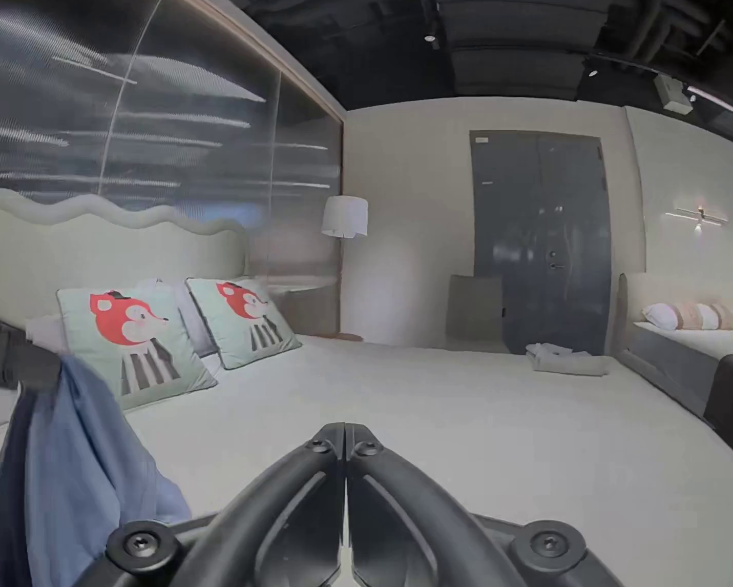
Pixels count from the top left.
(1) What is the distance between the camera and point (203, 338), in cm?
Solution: Around 101.4 cm.
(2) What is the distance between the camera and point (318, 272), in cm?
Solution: Around 268.8 cm.
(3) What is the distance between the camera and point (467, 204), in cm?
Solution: Around 266.2 cm.
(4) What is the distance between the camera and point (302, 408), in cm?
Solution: Around 68.3 cm.
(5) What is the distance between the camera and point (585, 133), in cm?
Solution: Around 217.8 cm.
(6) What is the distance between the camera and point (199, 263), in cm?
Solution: Around 131.6 cm.
